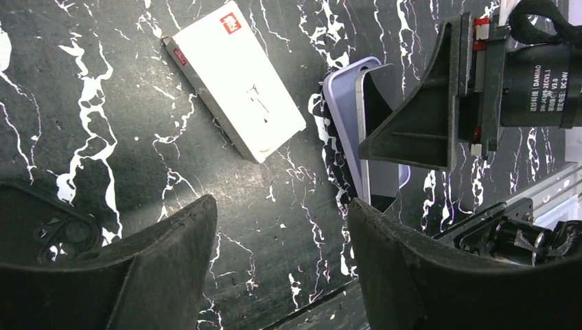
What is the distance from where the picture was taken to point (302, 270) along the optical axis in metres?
0.309

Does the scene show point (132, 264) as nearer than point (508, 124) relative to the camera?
Yes

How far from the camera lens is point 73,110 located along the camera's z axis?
204 millimetres

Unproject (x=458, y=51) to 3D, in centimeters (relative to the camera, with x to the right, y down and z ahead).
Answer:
(10.8, -7.3, 18.4)

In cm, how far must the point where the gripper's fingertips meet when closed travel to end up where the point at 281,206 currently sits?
14.0

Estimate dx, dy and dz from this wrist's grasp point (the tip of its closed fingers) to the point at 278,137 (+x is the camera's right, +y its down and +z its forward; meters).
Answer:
(-0.004, -0.042, 0.093)

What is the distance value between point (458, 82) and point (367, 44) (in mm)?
147

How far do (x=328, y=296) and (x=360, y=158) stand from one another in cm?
16.7

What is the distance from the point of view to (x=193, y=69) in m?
0.207

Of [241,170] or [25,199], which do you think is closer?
[25,199]

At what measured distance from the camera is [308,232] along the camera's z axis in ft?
1.006

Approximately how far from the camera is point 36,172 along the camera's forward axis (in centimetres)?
19.9

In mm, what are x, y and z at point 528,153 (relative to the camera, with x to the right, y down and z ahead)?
(410, -24, 494)

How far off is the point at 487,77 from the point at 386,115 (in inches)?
3.80

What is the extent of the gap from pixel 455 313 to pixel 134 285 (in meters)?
0.070

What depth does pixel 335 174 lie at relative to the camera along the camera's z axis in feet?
1.028

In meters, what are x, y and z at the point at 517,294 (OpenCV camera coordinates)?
(0.036, 0.019, 0.045)

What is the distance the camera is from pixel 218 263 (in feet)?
0.873

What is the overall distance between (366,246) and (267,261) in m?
0.190

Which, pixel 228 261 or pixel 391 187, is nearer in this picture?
pixel 228 261

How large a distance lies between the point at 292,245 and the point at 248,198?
0.070 m

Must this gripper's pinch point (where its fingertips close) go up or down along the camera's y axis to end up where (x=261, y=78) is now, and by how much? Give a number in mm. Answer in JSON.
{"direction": "up", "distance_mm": 87}

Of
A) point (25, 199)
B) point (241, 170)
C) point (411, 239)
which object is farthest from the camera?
point (241, 170)

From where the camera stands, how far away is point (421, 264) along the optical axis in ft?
0.229

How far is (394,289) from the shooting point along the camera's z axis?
86mm

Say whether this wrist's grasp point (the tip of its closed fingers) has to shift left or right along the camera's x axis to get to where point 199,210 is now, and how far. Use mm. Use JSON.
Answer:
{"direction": "left", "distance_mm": 33}

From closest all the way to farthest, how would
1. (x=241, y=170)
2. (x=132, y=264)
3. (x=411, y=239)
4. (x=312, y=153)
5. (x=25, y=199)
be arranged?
(x=132, y=264) < (x=411, y=239) < (x=25, y=199) < (x=241, y=170) < (x=312, y=153)
